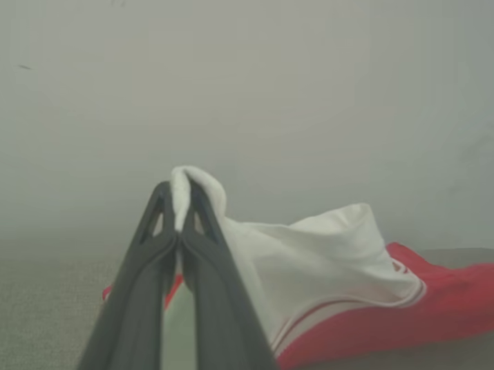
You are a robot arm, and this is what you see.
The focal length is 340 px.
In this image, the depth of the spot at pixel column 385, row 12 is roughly 0.522m.
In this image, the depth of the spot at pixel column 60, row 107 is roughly 0.429m.
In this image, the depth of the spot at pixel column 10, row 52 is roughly 0.374m.
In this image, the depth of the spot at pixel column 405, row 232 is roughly 0.804m.
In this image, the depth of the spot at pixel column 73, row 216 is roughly 0.512m.
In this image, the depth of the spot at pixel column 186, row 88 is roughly 0.476m.
